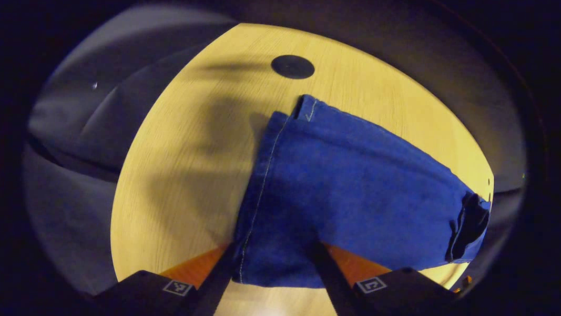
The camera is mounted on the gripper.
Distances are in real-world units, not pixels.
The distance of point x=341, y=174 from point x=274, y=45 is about 24.8 centimetres.
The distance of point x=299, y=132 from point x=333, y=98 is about 7.4 centimetres.
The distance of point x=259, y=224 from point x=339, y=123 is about 14.7 centimetres.
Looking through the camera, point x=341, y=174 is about 16.3 centimetres away.
